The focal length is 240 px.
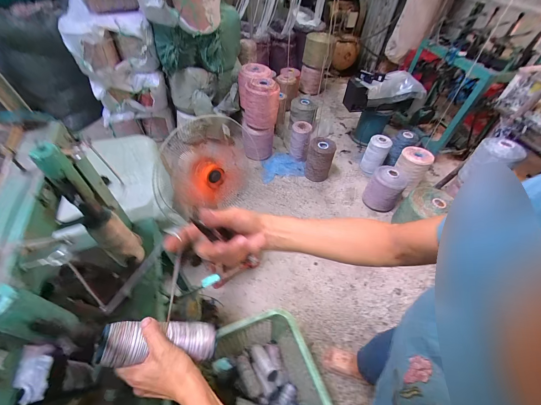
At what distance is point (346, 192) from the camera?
1642 mm

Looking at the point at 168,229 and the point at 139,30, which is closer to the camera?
the point at 168,229

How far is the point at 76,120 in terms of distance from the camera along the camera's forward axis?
183.9 centimetres

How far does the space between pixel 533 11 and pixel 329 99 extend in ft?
4.356

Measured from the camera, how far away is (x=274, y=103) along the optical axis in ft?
4.898

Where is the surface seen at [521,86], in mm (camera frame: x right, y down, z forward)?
(1256, -581, 1191)

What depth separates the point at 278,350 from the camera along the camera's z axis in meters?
0.989

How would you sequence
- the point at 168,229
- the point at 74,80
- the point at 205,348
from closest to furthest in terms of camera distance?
the point at 205,348 → the point at 168,229 → the point at 74,80

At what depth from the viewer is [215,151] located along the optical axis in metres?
1.913

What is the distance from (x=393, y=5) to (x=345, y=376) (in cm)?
274.3

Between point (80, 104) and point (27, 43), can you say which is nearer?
point (27, 43)

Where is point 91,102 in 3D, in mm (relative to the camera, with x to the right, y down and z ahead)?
(-1326, -741, 1763)

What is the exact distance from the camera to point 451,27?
1.692 meters

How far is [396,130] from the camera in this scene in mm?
2022

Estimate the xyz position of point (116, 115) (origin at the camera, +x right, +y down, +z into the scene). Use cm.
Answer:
(-103.0, -58.5, 159.5)

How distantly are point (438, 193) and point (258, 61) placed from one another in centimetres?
175.5

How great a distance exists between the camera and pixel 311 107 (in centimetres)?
185.0

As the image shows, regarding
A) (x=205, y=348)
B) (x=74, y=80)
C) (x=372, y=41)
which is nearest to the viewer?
(x=205, y=348)

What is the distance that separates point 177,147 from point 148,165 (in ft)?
2.874

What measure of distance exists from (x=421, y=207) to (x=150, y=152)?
1.420m

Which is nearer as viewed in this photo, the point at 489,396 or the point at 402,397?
the point at 489,396

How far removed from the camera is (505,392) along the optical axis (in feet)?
0.568

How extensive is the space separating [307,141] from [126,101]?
1.237m
